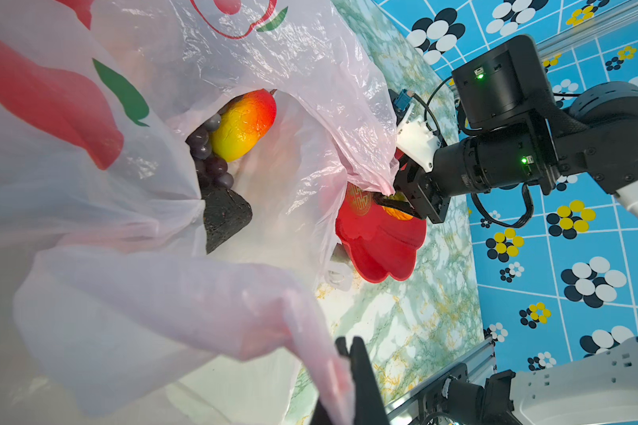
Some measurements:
measured fingertip distance to the red flower-shaped dish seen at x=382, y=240: 34.9 cm.
lateral gap from the jaws to the green-to-orange oblong fruit: Left 8.9 cm.
the green-to-orange oblong fruit approach depth from the jaw tips: 19.8 cm.
